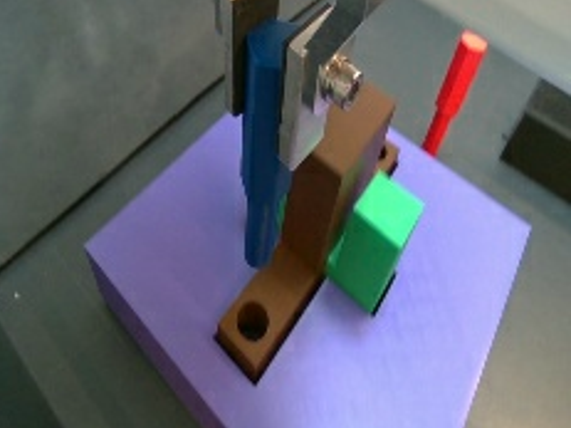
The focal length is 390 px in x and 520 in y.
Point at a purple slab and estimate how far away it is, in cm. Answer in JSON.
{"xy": [357, 409], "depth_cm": 21.5}
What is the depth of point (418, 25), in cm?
52.5
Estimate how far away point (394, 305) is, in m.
0.25
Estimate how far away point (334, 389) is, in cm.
22.0
